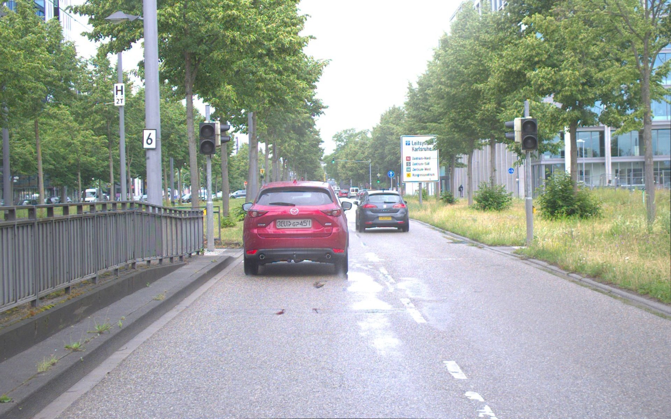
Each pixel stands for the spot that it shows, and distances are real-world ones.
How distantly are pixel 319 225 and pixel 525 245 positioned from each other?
458 inches

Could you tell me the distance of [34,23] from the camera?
60861mm

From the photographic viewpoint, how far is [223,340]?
1199 centimetres

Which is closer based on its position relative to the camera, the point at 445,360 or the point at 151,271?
the point at 445,360

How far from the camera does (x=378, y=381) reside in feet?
31.4

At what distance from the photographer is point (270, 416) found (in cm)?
802

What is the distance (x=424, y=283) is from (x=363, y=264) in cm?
485

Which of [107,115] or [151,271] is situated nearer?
[151,271]

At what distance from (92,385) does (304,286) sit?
9.15 metres

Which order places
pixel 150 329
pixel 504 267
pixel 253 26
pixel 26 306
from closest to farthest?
pixel 26 306, pixel 150 329, pixel 504 267, pixel 253 26

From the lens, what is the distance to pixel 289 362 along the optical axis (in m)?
10.6

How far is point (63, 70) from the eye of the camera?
52.3 meters

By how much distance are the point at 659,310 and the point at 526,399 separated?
24.9ft

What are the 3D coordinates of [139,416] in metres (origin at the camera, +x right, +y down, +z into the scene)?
(-1.32, 1.43, 8.14)

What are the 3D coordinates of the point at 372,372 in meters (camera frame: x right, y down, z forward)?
(0.32, 1.37, 9.87)

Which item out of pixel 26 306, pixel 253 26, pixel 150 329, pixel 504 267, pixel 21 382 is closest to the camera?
pixel 21 382

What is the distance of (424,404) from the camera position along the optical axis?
28.0 feet

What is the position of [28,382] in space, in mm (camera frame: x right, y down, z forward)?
(-2174, 1252, 8528)

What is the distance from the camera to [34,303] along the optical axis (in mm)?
10556

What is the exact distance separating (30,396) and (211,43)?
926 inches

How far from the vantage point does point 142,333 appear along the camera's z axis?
12.2 m

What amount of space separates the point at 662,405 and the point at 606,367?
171cm

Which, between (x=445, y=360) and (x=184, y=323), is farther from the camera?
(x=184, y=323)
